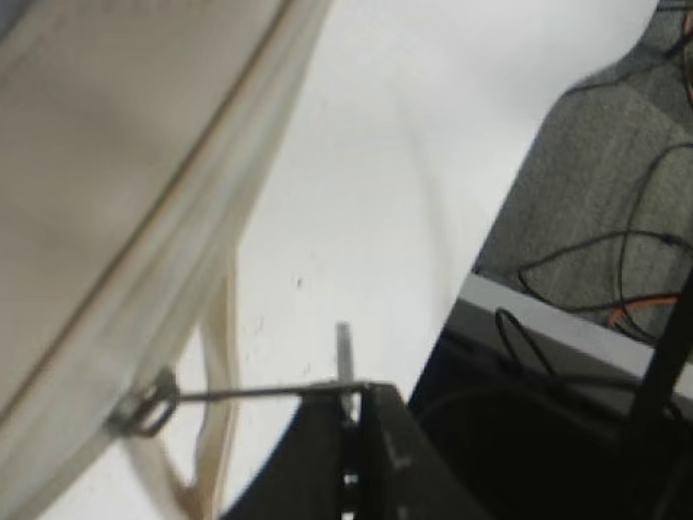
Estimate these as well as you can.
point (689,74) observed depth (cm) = 129.5
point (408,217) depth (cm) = 26.5
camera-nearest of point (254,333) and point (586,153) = point (254,333)
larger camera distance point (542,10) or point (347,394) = point (542,10)
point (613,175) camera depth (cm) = 122.9
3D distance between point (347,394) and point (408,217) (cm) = 15.8
